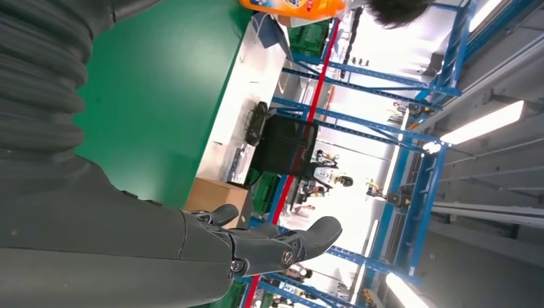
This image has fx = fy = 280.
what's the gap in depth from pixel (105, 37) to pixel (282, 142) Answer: 1.62 m
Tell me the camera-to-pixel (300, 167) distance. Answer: 2.03 m
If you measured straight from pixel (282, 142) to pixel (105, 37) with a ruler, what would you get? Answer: 1.65 m
